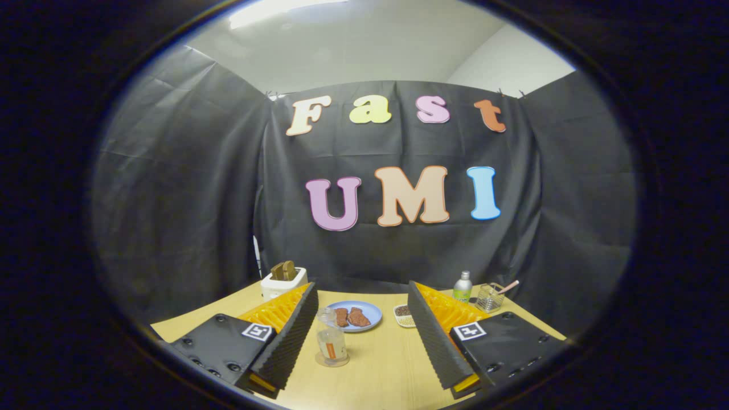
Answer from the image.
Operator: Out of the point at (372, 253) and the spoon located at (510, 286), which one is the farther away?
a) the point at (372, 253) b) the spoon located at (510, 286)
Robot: a)
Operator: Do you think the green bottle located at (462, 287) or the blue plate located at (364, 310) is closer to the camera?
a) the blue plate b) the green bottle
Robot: b)
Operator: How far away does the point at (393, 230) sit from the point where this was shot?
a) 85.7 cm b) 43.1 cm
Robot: a)
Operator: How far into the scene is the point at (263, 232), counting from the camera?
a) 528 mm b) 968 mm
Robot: b)
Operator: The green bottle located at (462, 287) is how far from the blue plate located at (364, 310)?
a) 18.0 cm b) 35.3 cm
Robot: b)
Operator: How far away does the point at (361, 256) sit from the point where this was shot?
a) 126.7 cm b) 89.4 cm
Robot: b)
